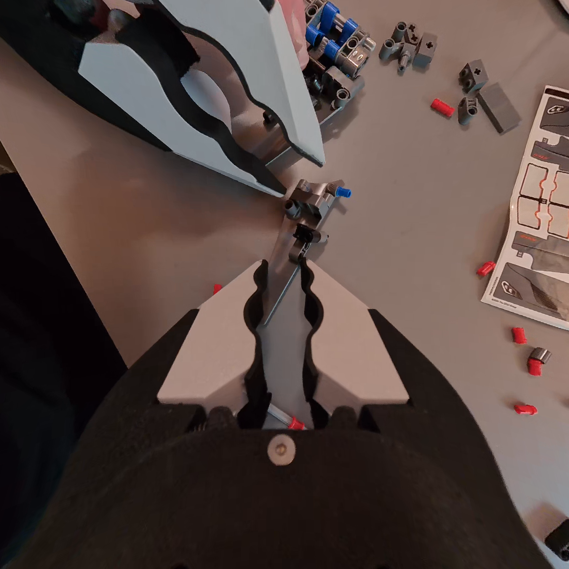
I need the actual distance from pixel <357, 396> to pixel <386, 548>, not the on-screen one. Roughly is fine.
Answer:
~3 cm.
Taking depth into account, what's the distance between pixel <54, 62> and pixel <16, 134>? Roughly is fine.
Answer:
~11 cm.
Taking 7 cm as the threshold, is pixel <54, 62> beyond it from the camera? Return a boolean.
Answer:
True
